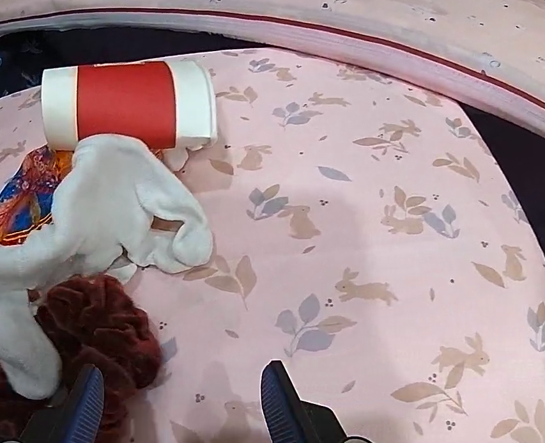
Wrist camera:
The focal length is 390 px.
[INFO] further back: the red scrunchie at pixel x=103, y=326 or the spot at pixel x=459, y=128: spot at pixel x=459, y=128
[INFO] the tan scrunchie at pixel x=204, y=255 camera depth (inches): not in the image
